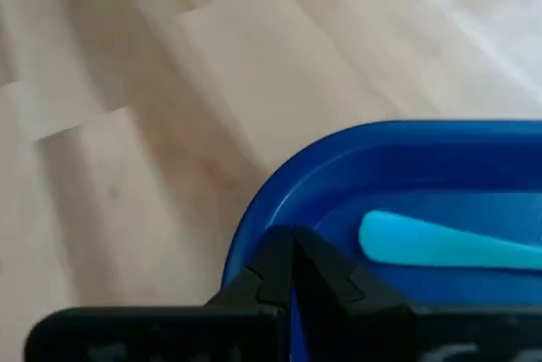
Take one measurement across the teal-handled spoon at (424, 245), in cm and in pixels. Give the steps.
Actual span ~ 6.5 cm
Endpoints: (359, 231), (541, 270)
Span in pixels = sqrt((541 - 359)**2 + (270 - 231)**2) = 186 px
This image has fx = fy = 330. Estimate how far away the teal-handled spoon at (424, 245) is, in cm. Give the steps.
Distance from the camera = focal length * actual span / span in pixels = 330 * 6.5 / 186 = 11.5 cm
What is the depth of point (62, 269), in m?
0.117
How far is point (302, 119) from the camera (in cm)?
14.5
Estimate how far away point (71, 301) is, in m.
0.113
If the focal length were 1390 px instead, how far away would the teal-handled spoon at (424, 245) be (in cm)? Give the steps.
Distance from the camera = focal length * actual span / span in pixels = 1390 * 6.5 / 186 = 48.6 cm
